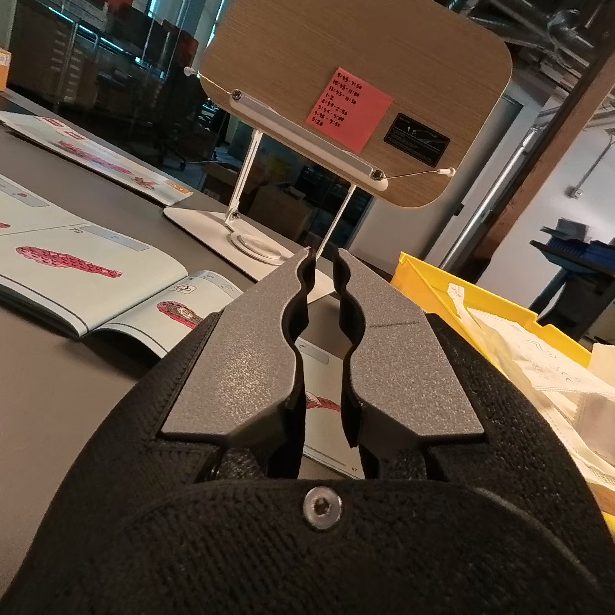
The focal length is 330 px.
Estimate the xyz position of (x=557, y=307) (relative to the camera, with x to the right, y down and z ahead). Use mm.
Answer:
(1833, -16, 2282)

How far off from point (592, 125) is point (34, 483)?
181.85 inches

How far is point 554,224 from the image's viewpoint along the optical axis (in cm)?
422.0

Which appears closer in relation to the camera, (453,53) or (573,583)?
(573,583)

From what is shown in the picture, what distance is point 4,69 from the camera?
1.634ft

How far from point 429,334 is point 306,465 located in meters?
0.142

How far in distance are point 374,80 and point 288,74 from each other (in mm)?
105

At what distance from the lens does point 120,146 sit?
3276mm

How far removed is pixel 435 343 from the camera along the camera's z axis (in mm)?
84

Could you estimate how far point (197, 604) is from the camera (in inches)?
1.79

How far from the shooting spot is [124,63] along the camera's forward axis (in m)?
3.504

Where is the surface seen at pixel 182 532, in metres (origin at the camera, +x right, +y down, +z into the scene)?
(-0.018, 0.032, 0.052)

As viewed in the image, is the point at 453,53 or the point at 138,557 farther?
the point at 453,53

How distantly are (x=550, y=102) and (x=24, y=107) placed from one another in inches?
187.12

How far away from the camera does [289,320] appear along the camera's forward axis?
96 millimetres

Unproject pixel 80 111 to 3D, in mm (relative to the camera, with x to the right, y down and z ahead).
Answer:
(-2237, -1978, 3238)

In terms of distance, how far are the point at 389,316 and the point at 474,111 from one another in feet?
1.296

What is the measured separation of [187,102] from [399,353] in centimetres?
408.4

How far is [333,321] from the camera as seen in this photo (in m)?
0.384

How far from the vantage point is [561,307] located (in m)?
2.224
